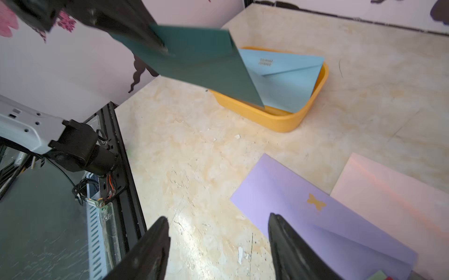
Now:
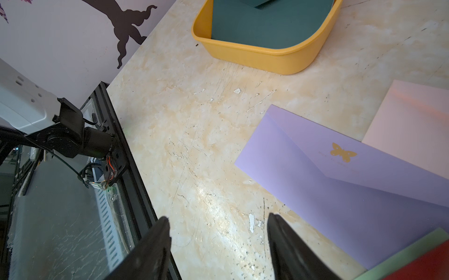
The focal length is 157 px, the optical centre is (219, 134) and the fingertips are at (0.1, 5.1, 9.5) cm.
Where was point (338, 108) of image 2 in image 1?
[314, 166]
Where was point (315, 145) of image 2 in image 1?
[296, 192]
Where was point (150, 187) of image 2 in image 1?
[147, 211]
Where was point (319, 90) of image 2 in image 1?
[301, 149]
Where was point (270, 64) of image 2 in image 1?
[266, 121]
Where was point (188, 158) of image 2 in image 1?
[188, 188]
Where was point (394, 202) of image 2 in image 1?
[351, 248]
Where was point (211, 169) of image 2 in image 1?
[208, 201]
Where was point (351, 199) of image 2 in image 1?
[321, 242]
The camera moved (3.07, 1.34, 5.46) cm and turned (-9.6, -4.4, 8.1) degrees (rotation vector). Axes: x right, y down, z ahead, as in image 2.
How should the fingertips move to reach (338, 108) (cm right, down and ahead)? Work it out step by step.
Same point in image 1: (314, 166)
Lens distortion: small, but non-square pixels can throw off triangulation
Estimated depth ≈ 21.3 cm
Right of the camera ≈ 16.3 cm
Down from the camera ≈ -3.3 cm
Offset = (right, down, depth) - fingertips = (16.3, -3.3, 21.3) - (0.1, 5.1, 9.5) = (16.2, -8.4, 11.8) cm
Would the fingertips close on that exact spot? no
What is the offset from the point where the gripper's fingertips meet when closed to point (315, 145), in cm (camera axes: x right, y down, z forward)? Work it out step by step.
Same point in image 1: (296, 192)
Lens distortion: small
Corrected for the turn = (296, 192) rotated by (9.6, 4.4, -8.1) degrees = (314, 153)
Parallax in y = 153 - 145 = 8 px, too small to triangulate
Estimated depth ≈ 21.2 cm
Right of the camera ≈ 13.0 cm
Down from the camera ≈ 1.3 cm
Offset = (right, down, depth) - fingertips = (13.0, 1.3, 21.2) - (0.1, 5.1, 9.5) = (12.9, -3.8, 11.7) cm
Would the fingertips close on that exact spot? no
